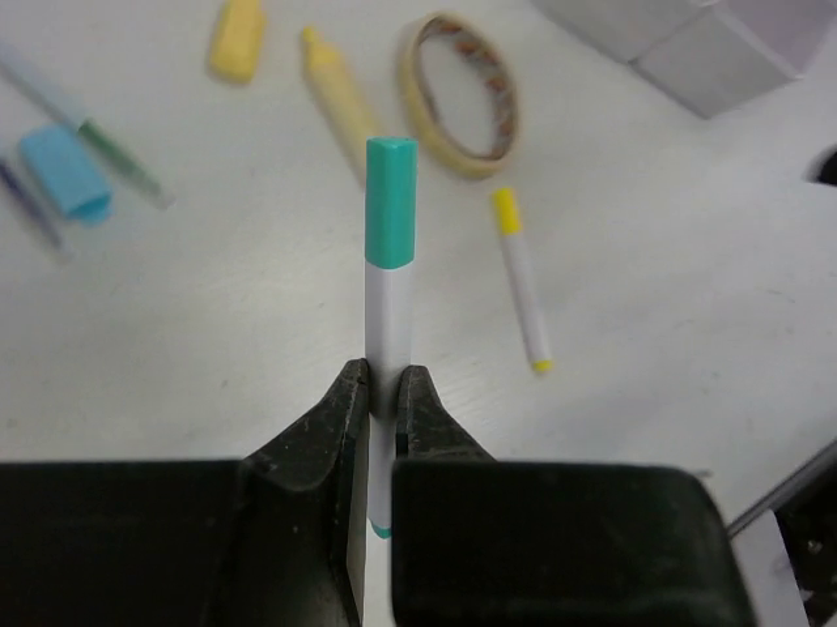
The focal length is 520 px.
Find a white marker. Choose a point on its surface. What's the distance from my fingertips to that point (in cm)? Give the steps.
Where the fingertips would meet: pixel (390, 376), depth ≈ 14.9 cm
White marker: pixel (390, 157), depth ≈ 11.5 cm
Ahead = object depth - fingertip depth = 11.5 - 14.9 = -3.4 cm
Right of the fingertips ≈ 0.1 cm
Down from the fingertips ≈ -5.3 cm
Total distance = sqrt(ahead^2 + right^2 + down^2) = sqrt((-3.4)^2 + 0.1^2 + (-5.3)^2) = 6.3 cm
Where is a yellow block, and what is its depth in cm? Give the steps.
Pixel: (237, 46)
Edge pixels: (217, 34), (260, 44)
Span in the image = sqrt((260 - 217)^2 + (44 - 34)^2) = 44 px
True span ≈ 2.2 cm
Distance from the camera = focal length * true span / span in the image = 520 * 2.2 / 44 = 26.0 cm
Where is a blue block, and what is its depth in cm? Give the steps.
Pixel: (56, 160)
Edge pixels: (45, 191), (91, 158)
Span in the image = sqrt((91 - 45)^2 + (191 - 158)^2) = 57 px
True span ≈ 2.5 cm
Distance from the camera = focal length * true span / span in the image = 520 * 2.5 / 57 = 22.8 cm
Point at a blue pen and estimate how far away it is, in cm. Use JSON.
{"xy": [30, 205], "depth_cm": 24.3}
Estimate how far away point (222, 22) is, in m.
0.274
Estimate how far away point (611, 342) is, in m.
0.365
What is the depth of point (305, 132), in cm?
29.9
